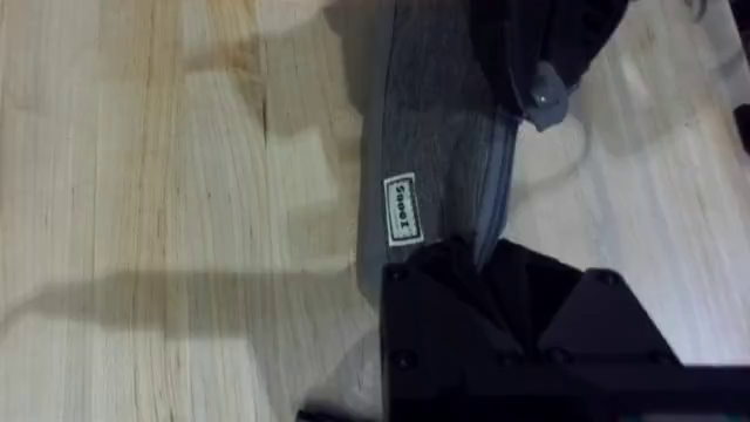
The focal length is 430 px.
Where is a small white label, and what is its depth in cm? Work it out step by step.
Location: (401, 209)
Edges: (396, 174), (406, 245)
Size in pixels = √((406 - 396)² + (245 - 174)²) = 72 px
Physical size ≈ 3.9 cm
Distance = focal length · physical size / size in pixels = 430 · 3.9 / 72 = 23.3 cm
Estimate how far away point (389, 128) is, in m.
0.239
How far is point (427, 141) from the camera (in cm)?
21.7
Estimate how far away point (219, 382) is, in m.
0.224
